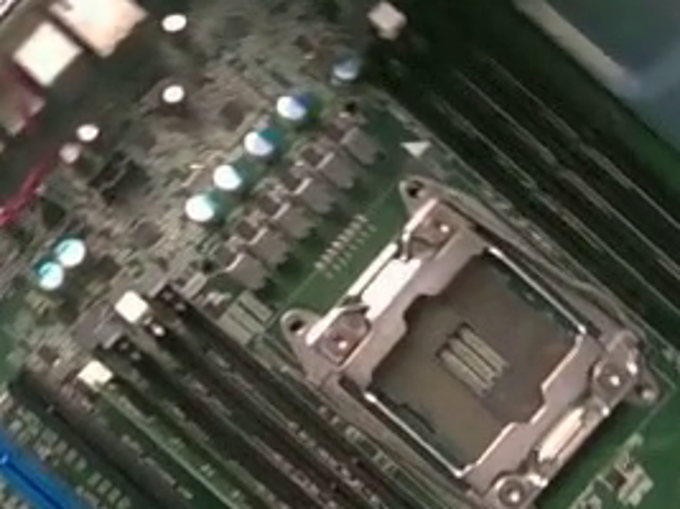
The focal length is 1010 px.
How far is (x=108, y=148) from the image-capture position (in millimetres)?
312

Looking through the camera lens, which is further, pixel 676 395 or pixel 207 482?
pixel 676 395

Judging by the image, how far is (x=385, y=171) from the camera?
31.6 cm

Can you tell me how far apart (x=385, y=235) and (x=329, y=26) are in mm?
68

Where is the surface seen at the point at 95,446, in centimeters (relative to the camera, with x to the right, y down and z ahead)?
(-7.3, 5.8, 29.5)

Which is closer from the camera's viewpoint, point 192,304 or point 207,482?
point 207,482

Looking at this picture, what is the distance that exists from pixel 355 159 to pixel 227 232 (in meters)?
0.05

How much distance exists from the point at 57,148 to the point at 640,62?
17.8 cm

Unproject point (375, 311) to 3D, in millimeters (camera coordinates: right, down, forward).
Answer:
(11, 18, 304)

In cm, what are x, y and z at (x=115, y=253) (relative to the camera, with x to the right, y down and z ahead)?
(-7.0, 0.0, 31.0)

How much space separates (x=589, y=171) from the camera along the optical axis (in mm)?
314

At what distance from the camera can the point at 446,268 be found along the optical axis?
306mm

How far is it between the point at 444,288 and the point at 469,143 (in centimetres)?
4.6

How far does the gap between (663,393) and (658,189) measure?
0.06 meters

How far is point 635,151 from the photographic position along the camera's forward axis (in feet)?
1.04

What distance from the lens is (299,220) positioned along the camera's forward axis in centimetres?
30.8

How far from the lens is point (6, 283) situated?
0.31 metres

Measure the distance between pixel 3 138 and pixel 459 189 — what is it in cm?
13.9

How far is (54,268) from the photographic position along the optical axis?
11.85 inches

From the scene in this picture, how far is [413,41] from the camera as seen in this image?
0.32m
